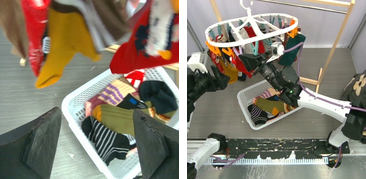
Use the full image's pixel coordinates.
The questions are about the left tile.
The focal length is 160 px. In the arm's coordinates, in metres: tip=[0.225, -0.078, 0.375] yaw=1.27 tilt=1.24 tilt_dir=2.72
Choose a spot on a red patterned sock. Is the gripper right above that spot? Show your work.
Red patterned sock: pixel (161, 37)
Where the gripper would land: (59, 136)
Offset right in the picture: about 0.031 m
Offset up in the picture: about 0.042 m
Picture right, in the arm's axes = (cos(yaw), sin(yaw)) = (cos(1.27), sin(1.27)) = (0.296, 0.955)
Picture up, in the arm's axes = (-sin(yaw), cos(yaw)) = (-0.955, 0.296)
Move = offset right * picture right + offset up * picture up = 0.031 * (0.296, 0.955) + 0.042 * (-0.955, 0.296) = (-0.031, 0.042) m
Target = tip + move = (0.225, -0.078) + (-0.031, 0.042) = (0.194, -0.036) m
Length of the move = sqrt((-0.031)^2 + 0.042^2) = 0.052 m
Lined up (within 0.02 m)? 0.052 >= 0.02, so no
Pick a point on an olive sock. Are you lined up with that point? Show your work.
Olive sock: pixel (120, 117)
Where the gripper would land: (59, 136)
Offset right in the picture: about 0.160 m
Offset up in the picture: about 0.050 m
Picture right, in the arm's axes = (cos(yaw), sin(yaw)) = (cos(1.27), sin(1.27)) = (0.296, 0.955)
Picture up, in the arm's axes = (-sin(yaw), cos(yaw)) = (-0.955, 0.296)
Move = offset right * picture right + offset up * picture up = 0.160 * (0.296, 0.955) + 0.050 * (-0.955, 0.296) = (0.000, 0.168) m
Target = tip + move = (0.225, -0.078) + (0.000, 0.168) = (0.225, 0.090) m
Length of the move = sqrt(0.000^2 + 0.168^2) = 0.168 m
Lined up (within 0.02 m)? 0.168 >= 0.02, so no
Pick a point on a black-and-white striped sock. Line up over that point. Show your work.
Black-and-white striped sock: pixel (109, 138)
Where the gripper would land: (59, 136)
Offset right in the picture: about 0.128 m
Offset up in the picture: about -0.007 m
Picture right, in the arm's axes = (cos(yaw), sin(yaw)) = (cos(1.27), sin(1.27)) = (0.296, 0.955)
Picture up, in the arm's axes = (-sin(yaw), cos(yaw)) = (-0.955, 0.296)
Move = offset right * picture right + offset up * picture up = 0.128 * (0.296, 0.955) + (-0.007) * (-0.955, 0.296) = (0.045, 0.120) m
Target = tip + move = (0.225, -0.078) + (0.045, 0.120) = (0.270, 0.042) m
Length of the move = sqrt(0.045^2 + 0.120^2) = 0.128 m
Lined up already (within 0.02 m)? 0.128 >= 0.02, so no
